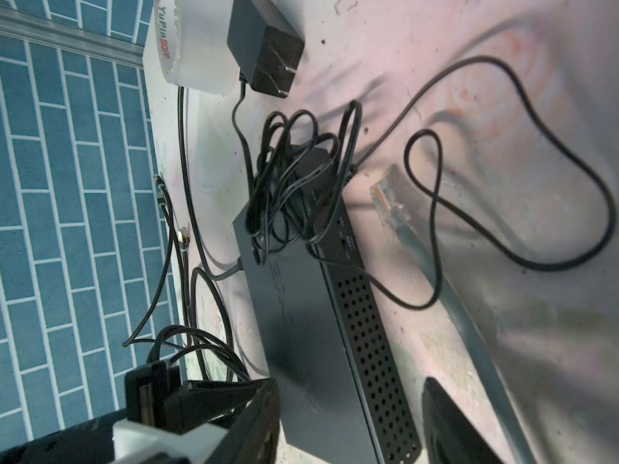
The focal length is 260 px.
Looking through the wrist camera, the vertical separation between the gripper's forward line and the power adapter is 110 millimetres up.
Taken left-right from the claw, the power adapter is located 45 millimetres to the left.
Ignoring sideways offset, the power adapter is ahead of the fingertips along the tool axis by 122 millimetres.
